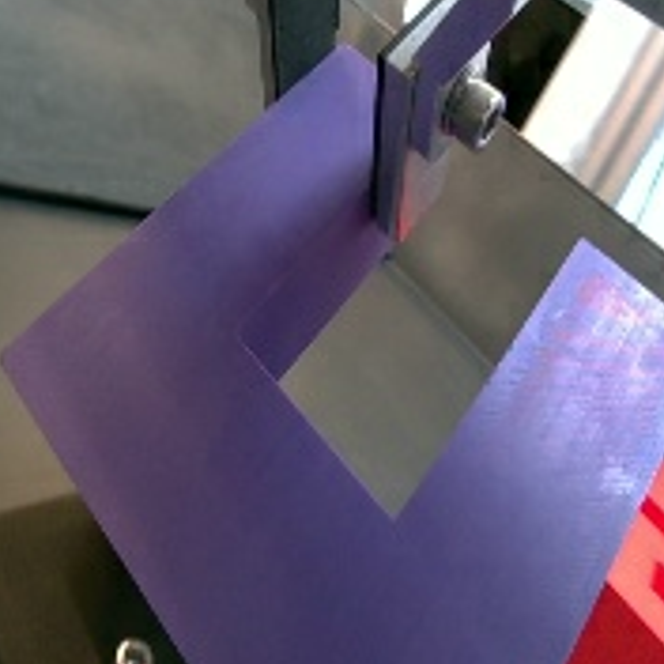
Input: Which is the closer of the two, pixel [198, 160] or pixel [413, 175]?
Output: Pixel [413, 175] sits closer.
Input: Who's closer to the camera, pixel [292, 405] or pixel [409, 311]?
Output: Pixel [292, 405] is nearer the lens.
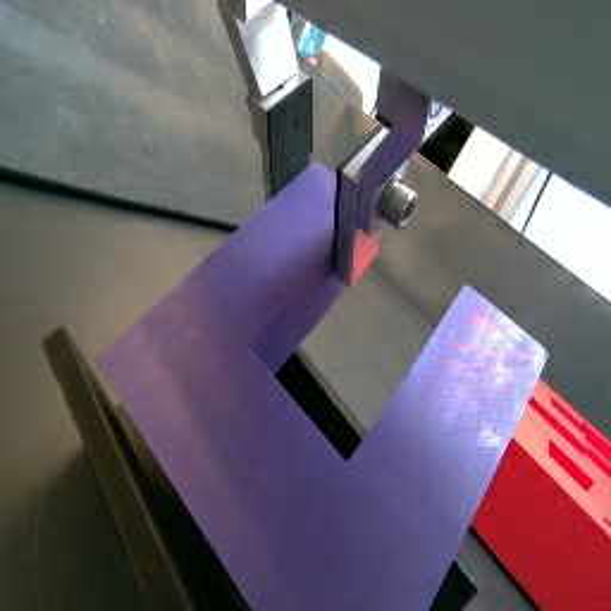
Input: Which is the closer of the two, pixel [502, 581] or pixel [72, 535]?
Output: Pixel [72, 535] sits closer.
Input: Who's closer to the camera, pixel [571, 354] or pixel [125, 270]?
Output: Pixel [125, 270] is nearer the lens.
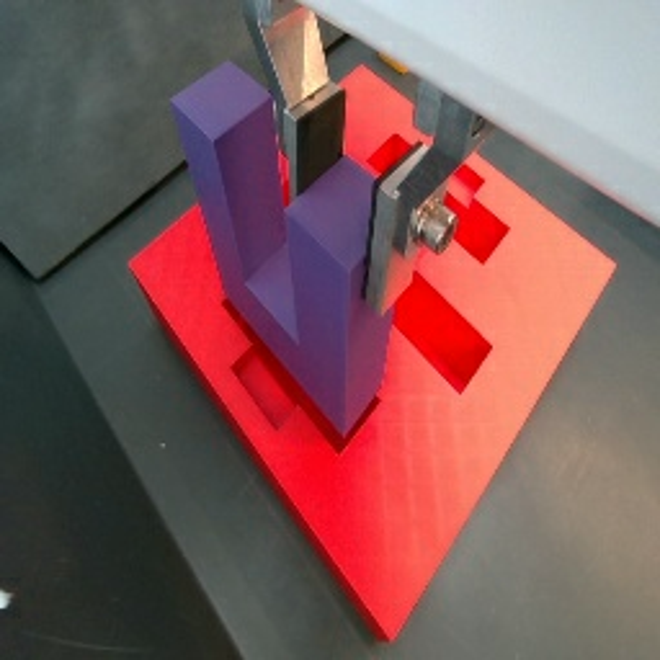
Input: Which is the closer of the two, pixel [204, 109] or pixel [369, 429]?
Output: Pixel [204, 109] sits closer.
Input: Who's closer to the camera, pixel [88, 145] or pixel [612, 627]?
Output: Pixel [612, 627] is nearer the lens.
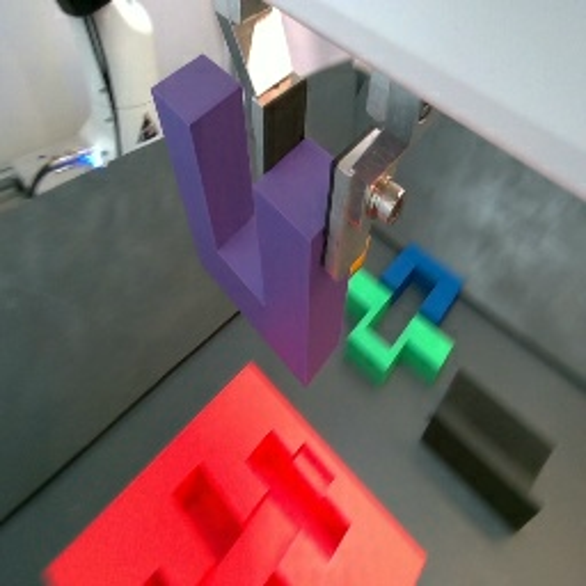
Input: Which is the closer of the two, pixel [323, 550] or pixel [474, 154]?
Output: Pixel [323, 550] sits closer.
